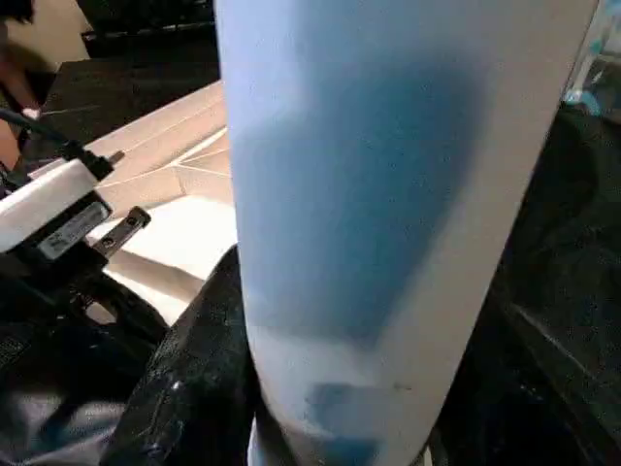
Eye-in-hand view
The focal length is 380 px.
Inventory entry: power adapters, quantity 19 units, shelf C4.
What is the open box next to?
The open box is next to the black and white power adapter.
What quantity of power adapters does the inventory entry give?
The entry gives a quantity of 19 units.
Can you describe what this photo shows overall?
A large, smooth, pale object with bluish shadows on it fills the middle of the view, very close to the camera. On the left is a black and white power adapter with metal prongs, near an open light-coloured box. Shiny black material lies around them, and the background is dim.
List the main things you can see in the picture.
Pale smooth object, power adapter, open box, shiny black material
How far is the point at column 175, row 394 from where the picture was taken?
2.2 inches
